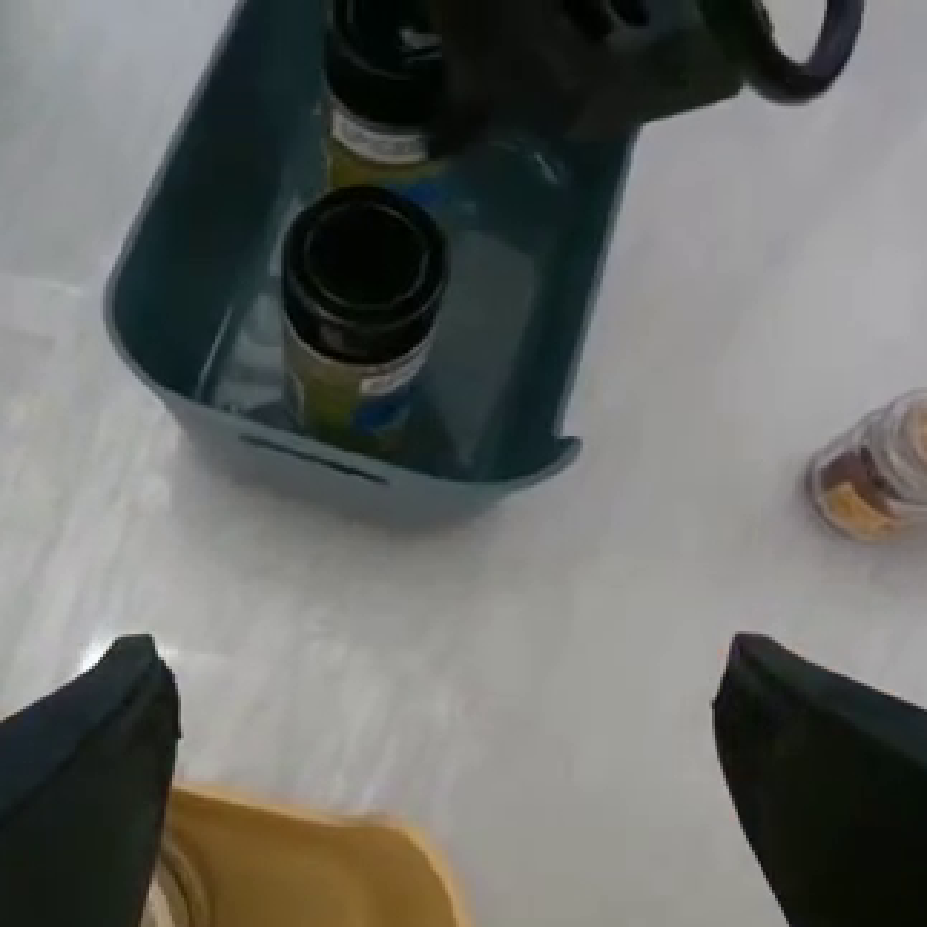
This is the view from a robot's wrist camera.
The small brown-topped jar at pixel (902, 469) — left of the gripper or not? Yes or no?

No.

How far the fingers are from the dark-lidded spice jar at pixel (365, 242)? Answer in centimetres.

16.6cm.

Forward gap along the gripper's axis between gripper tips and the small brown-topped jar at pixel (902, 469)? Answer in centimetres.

20.2cm.

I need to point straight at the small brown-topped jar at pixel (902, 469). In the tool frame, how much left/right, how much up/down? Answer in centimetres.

Right: 17.2cm, down: 3.3cm.

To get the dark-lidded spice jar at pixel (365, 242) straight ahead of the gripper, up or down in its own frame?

Up.

